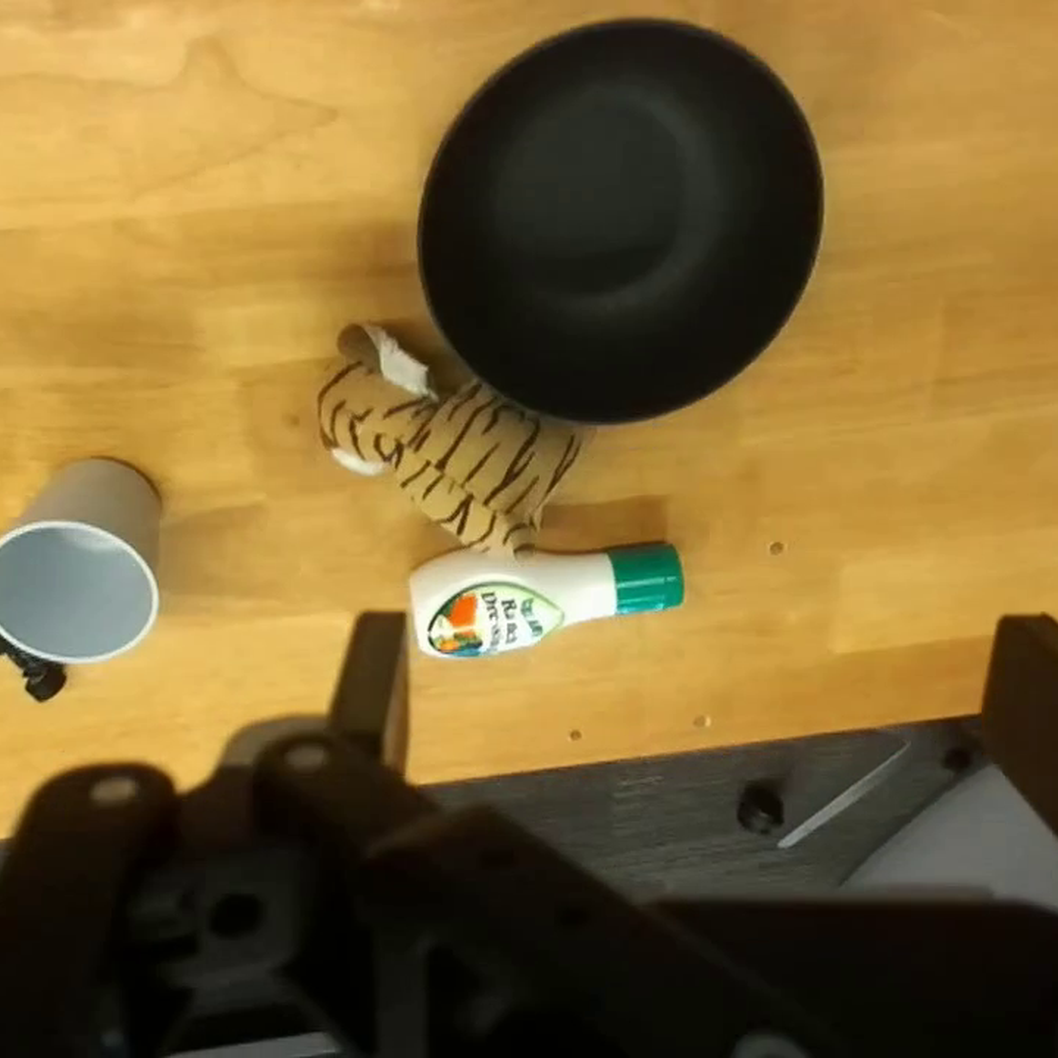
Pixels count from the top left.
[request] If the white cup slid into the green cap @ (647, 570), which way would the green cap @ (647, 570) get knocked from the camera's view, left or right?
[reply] right
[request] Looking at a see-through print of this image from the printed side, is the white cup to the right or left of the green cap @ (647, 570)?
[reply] left
